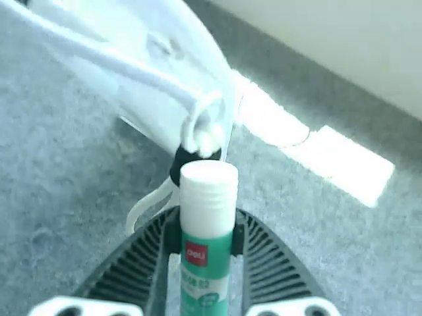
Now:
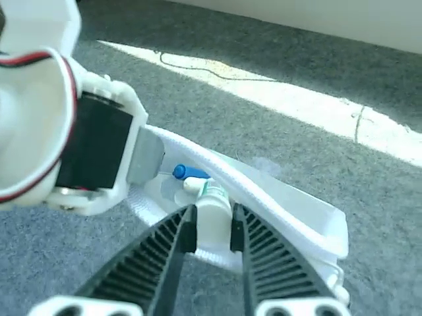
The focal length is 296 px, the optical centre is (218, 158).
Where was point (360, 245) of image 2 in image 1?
hidden
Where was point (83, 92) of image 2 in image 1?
moved
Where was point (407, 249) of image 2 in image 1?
[263, 204]
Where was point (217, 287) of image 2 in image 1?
[68, 223]
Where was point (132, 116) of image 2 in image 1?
moved
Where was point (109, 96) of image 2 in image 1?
moved
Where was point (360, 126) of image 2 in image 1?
[244, 100]
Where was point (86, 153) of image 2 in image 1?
moved
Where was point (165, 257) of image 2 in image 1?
on the gripper
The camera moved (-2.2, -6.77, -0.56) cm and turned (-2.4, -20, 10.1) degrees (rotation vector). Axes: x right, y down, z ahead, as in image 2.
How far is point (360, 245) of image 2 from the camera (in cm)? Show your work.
Match in image 1: hidden, so can't triangulate
Estimated depth: about 28.3 cm
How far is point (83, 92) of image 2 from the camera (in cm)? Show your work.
Match in image 1: it moved, so can't triangulate
Estimated depth: about 9.5 cm
